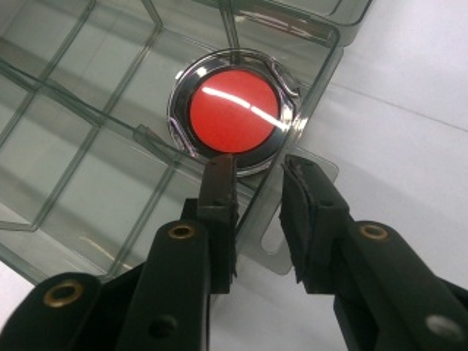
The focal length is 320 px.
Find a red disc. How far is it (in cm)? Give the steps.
Pixel: (234, 106)
Edges: (190, 111), (277, 111)
Apparent span = 277 - 190 = 87 px
Real span ≈ 3.9 cm
Depth = focal length × real span / apparent span = 320 × 3.9 / 87 = 14.3 cm
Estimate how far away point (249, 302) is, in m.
0.13
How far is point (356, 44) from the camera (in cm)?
15.2
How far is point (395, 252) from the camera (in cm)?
6.5
